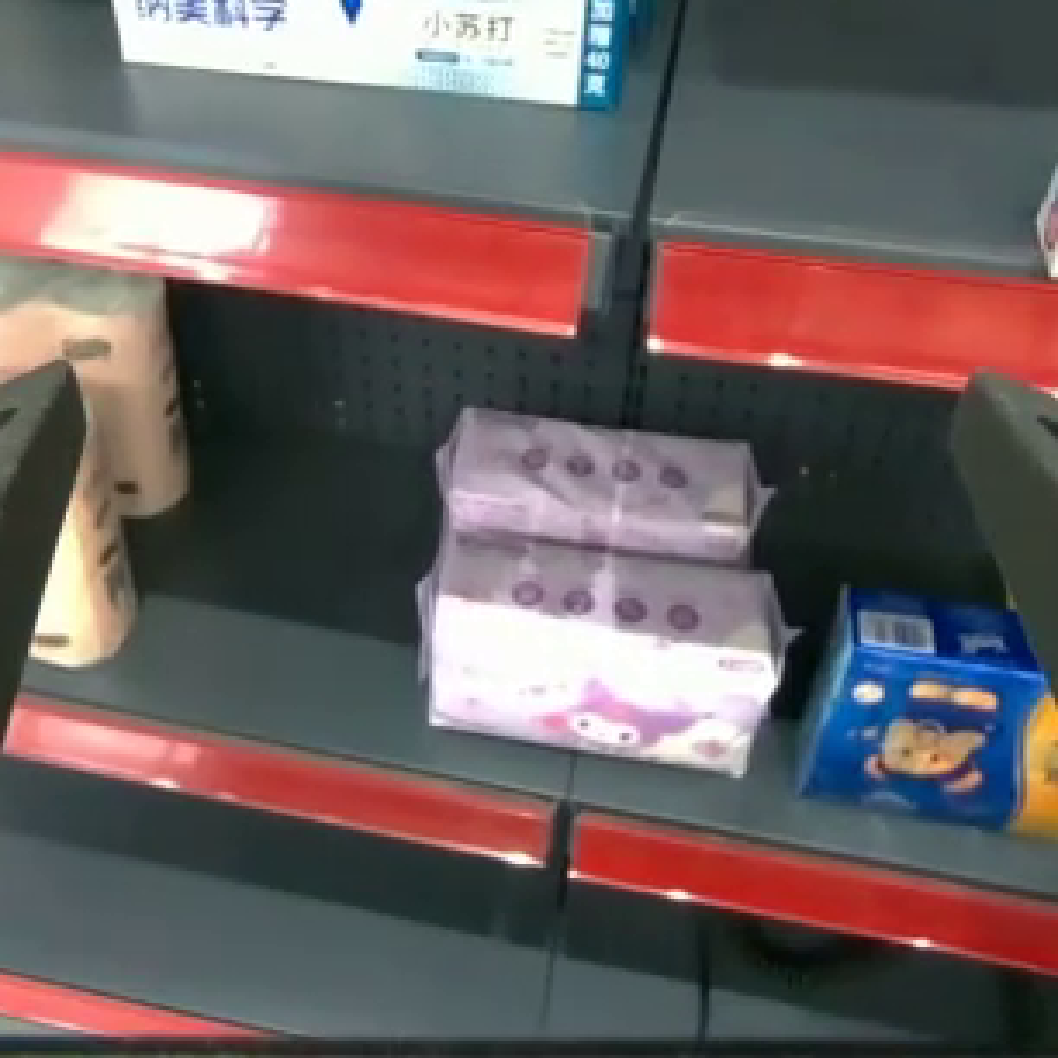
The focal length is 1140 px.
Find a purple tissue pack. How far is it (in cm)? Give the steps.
Location: (554, 482)
Edge pixels: (442, 468), (762, 503)
Apparent size = sqrt((762 - 442)**2 + (503 - 468)**2) = 322 px
True size ~ 20.7 cm
Depth = focal length * true size / apparent size = 1140 * 20.7 / 322 = 73.3 cm
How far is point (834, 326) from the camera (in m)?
0.403
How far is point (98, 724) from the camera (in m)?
0.721
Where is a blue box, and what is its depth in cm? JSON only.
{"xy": [938, 741], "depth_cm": 63.1}
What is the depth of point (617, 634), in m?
0.653
